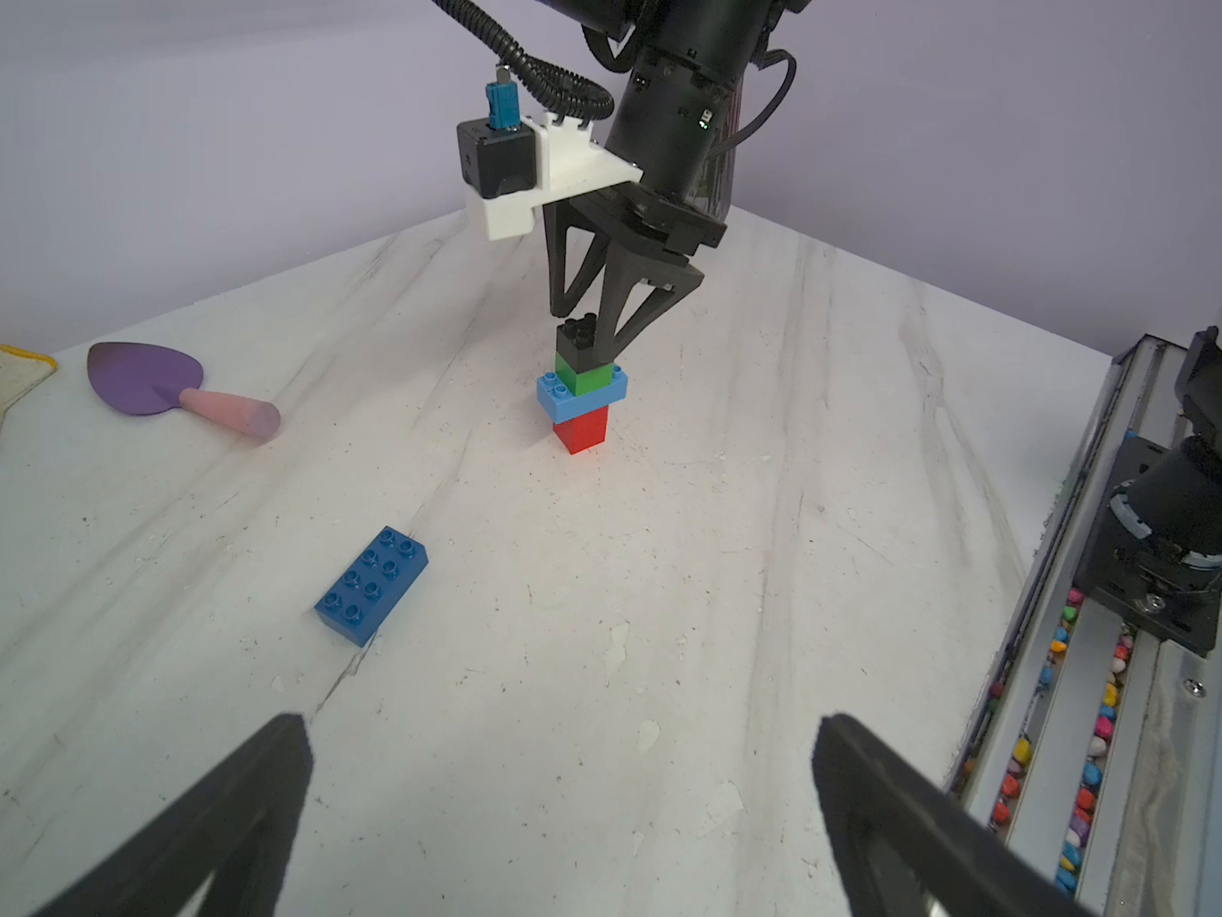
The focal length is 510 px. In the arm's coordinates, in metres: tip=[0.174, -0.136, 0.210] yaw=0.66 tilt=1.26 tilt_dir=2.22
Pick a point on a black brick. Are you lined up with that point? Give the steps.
Black brick: at (575, 341)
Spot straight below the gripper: (560, 902)
Error right in the image ≈ 0.004 m
Error up in the image ≈ 0.273 m
Image right, in the arm's axes = (cos(yaw), sin(yaw)) = (cos(0.66), sin(0.66)) = (0.790, 0.613)
Image up, in the arm's axes = (-sin(yaw), cos(yaw)) = (-0.613, 0.790)
Move = error right × image right + error up × image up = 0.004 × (0.790, 0.613) + 0.273 × (-0.613, 0.790) = (-0.164, 0.218) m
New position = tip + move = (0.174, -0.136) + (-0.164, 0.218) = (0.010, 0.082) m
Distance to move = √((-0.164)² + 0.218²) = 0.273 m
Lined up (within 0.02 m)? 0.273 ≥ 0.02, so no
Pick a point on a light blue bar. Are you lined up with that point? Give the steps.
Light blue bar: at (565, 400)
Spot straight below the gripper: (560, 902)
Error right in the image ≈ -0.001 m
Error up in the image ≈ 0.261 m
Image right, in the arm's axes = (cos(yaw), sin(yaw)) = (cos(0.66), sin(0.66)) = (0.790, 0.613)
Image up, in the arm's axes = (-sin(yaw), cos(yaw)) = (-0.613, 0.790)
Move = error right × image right + error up × image up = -0.001 × (0.790, 0.613) + 0.261 × (-0.613, 0.790) = (-0.161, 0.206) m
New position = tip + move = (0.174, -0.136) + (-0.161, 0.206) = (0.013, 0.070) m
Distance to move = √((-0.161)² + 0.206²) = 0.261 m
Lined up (within 0.02 m)? 0.261 ≥ 0.02, so no
